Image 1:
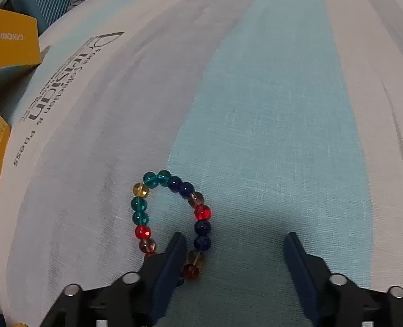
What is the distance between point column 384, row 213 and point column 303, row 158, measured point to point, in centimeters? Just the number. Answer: 7.5
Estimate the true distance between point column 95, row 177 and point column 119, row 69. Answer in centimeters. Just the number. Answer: 14.3
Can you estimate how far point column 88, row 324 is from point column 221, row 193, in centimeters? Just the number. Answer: 10.7
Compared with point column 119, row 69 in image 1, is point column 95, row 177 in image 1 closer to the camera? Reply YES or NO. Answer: YES
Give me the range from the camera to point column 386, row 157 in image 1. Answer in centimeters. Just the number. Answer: 12.9
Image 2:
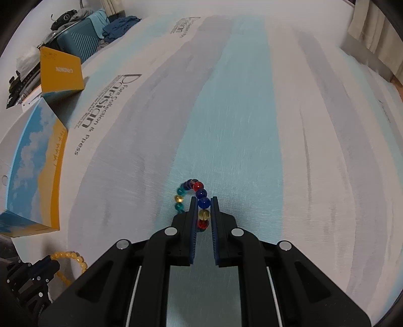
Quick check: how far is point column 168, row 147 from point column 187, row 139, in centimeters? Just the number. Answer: 3.0
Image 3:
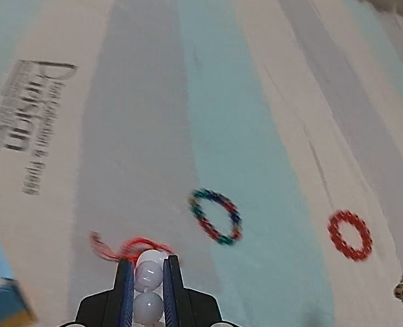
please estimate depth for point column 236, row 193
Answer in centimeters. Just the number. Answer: 42.0
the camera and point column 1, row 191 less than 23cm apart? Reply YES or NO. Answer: NO
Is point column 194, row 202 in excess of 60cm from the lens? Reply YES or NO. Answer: NO
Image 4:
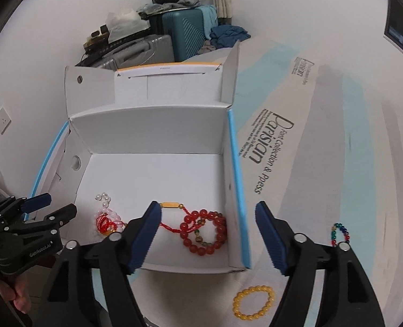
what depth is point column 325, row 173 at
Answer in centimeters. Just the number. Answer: 30.8
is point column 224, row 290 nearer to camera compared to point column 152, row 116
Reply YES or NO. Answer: YES
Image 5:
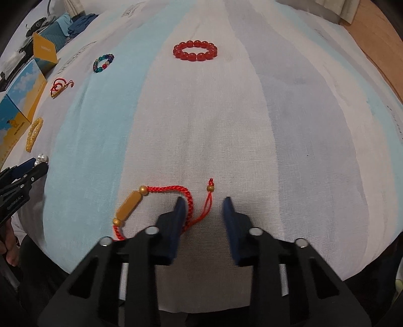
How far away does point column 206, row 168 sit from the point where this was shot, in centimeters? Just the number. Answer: 13.2
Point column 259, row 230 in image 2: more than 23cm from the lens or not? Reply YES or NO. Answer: NO
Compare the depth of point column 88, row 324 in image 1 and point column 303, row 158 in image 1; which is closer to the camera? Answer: point column 88, row 324 in image 1
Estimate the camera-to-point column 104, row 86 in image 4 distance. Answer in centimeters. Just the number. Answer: 38.9
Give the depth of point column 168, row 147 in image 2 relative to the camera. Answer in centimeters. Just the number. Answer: 22.0
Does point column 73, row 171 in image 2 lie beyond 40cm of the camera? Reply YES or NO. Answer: NO
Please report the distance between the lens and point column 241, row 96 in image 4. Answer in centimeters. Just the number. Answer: 48.2
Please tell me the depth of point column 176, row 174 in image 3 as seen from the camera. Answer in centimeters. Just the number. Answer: 41.2
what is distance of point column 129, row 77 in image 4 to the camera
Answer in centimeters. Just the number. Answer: 43.5
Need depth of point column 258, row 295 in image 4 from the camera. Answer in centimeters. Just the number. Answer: 18.6
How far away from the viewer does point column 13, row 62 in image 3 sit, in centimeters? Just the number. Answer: 47.5
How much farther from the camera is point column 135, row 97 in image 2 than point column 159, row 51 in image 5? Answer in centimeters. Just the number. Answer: 6.9
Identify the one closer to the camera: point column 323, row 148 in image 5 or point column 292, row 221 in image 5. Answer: point column 292, row 221 in image 5
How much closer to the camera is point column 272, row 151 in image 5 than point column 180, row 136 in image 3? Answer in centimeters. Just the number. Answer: 32.1
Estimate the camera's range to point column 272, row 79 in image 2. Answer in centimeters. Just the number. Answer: 30.6
